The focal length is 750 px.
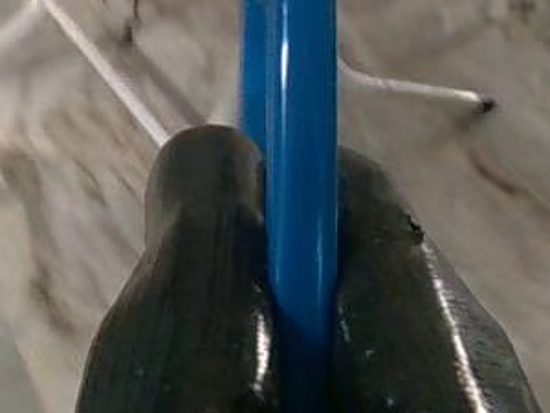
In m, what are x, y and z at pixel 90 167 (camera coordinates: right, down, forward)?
(-0.237, -0.050, 0.939)

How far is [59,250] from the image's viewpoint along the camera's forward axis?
34.95 inches

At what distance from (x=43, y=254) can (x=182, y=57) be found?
33.9 centimetres

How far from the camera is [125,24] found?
3.499 feet

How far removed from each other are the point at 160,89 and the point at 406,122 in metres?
0.334

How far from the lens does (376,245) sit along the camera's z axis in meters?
0.068

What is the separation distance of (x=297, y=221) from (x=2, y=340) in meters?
0.844

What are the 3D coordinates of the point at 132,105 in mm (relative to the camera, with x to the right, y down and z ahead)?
(-160, -114, 820)

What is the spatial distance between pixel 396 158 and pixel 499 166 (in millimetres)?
123

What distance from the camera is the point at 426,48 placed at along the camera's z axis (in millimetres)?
1023

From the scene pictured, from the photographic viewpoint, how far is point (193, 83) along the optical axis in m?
1.007

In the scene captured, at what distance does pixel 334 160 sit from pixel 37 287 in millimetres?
854

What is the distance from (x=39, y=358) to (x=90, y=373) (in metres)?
0.820

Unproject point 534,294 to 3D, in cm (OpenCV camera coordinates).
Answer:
(28.6, 9.5, 85.4)

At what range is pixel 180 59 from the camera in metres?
1.032

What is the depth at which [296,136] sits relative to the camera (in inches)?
2.68

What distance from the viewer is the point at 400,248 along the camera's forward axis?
68 mm

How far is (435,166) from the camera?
92.5 centimetres
